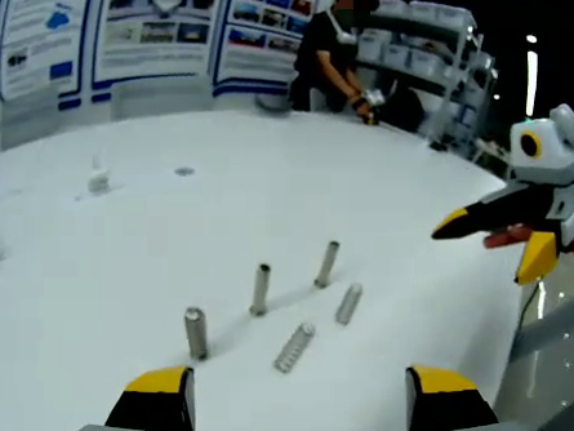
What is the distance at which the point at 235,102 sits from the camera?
7.639 ft

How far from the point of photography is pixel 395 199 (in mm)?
568

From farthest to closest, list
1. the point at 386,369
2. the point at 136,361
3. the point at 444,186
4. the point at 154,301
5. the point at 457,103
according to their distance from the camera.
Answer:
the point at 457,103 > the point at 444,186 > the point at 154,301 > the point at 386,369 > the point at 136,361

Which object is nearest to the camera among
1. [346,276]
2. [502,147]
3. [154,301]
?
[154,301]

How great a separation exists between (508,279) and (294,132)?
77.5cm

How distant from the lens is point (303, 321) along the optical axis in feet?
0.81

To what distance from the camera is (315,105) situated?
4.859ft

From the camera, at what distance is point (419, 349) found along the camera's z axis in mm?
236

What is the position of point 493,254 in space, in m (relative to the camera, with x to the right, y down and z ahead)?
(0.427, 0.071, 0.446)

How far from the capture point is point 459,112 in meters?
2.71

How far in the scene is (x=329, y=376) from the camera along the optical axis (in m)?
0.20

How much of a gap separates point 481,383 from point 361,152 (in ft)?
2.48

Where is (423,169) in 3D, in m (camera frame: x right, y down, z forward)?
(0.474, -0.169, 0.866)

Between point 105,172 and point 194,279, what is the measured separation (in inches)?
10.35

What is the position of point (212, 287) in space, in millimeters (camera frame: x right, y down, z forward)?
(-79, 74, 272)

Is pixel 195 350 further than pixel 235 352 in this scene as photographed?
No

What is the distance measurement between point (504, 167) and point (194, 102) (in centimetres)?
577.7

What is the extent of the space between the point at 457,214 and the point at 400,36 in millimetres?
4005

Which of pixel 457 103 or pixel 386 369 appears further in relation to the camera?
pixel 457 103

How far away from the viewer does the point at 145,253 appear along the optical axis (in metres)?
0.29

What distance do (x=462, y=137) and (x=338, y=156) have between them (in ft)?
10.30

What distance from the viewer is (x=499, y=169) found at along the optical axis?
4277 mm
